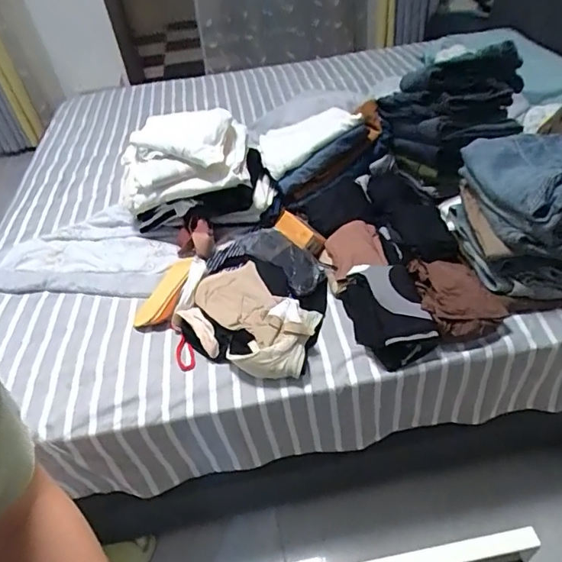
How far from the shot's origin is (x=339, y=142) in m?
1.228

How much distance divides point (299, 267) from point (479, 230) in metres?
0.381

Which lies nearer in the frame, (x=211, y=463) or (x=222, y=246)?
(x=211, y=463)

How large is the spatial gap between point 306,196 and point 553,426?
0.803 metres

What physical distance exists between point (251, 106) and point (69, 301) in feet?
3.863

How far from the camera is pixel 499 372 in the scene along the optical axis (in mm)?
905

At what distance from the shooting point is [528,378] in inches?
36.86

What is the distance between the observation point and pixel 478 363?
88.8 cm

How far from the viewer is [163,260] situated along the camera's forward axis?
115.6 centimetres

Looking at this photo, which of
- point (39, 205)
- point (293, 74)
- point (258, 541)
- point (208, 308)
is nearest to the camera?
point (208, 308)

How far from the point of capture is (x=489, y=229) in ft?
2.982

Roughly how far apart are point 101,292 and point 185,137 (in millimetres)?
428

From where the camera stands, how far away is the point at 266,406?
86.1cm

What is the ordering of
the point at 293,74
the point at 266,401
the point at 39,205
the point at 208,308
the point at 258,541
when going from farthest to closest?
the point at 293,74
the point at 39,205
the point at 258,541
the point at 208,308
the point at 266,401

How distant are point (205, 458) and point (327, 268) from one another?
476mm

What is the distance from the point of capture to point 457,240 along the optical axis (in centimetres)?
102.9

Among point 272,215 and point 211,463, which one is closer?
point 211,463

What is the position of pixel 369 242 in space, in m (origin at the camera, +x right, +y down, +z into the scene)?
(0.206, -0.089, 1.072)

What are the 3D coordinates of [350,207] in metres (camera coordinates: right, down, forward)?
(0.186, -0.198, 1.249)

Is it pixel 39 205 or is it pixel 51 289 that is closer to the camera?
pixel 51 289

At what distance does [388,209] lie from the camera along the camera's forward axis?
1212mm

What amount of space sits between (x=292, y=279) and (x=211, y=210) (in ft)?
0.943

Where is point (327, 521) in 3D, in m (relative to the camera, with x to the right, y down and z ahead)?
(0.109, 0.557, 1.068)
